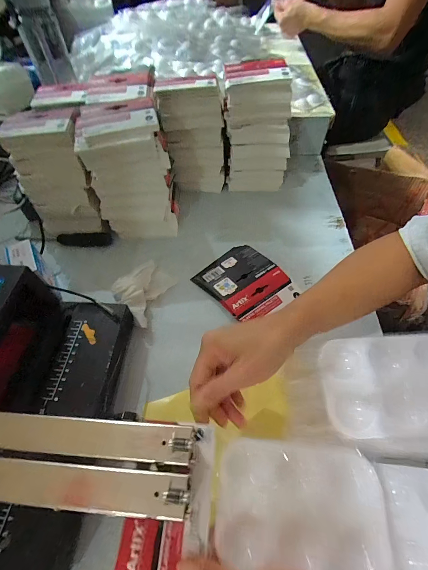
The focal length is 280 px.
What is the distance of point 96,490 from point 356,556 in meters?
0.187

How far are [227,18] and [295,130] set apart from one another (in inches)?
13.68

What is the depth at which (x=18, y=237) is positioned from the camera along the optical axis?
489 mm

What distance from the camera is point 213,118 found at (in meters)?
0.454

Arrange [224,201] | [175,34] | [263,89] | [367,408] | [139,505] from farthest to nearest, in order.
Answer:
[175,34]
[224,201]
[263,89]
[367,408]
[139,505]

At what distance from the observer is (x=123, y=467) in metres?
0.198

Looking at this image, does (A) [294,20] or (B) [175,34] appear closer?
(B) [175,34]

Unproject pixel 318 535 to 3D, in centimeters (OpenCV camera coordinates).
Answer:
(7.6, 18.2, 20.1)

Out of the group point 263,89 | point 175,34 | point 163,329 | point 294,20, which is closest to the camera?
point 163,329

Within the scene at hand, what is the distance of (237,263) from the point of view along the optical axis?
42.2 centimetres

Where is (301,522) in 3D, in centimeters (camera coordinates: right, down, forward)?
(6.5, 17.6, 20.6)

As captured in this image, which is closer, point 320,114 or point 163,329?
point 163,329

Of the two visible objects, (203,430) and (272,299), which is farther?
(272,299)

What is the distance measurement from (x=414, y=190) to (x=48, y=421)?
3.137ft

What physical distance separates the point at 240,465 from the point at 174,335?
0.606 ft

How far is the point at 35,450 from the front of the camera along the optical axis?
0.683 feet

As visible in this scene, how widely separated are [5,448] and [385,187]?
0.960 meters

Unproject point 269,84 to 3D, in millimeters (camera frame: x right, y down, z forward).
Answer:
(85, -309, 428)

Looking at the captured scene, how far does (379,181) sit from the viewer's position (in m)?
0.785

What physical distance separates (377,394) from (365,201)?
762mm

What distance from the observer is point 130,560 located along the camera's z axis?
7.72 inches

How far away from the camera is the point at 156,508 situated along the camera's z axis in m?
0.182

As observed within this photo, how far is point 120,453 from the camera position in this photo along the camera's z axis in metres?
0.203
